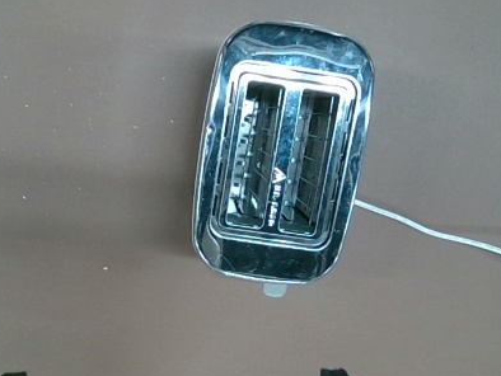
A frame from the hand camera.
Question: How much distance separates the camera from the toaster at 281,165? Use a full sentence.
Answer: Relative to the camera, the toaster at 281,165 sits at a depth of 45.9 cm.

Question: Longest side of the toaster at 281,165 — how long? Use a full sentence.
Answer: The span of the toaster at 281,165 along its longest direction is 24.2 cm.

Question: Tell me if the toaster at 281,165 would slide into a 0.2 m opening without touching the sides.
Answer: yes

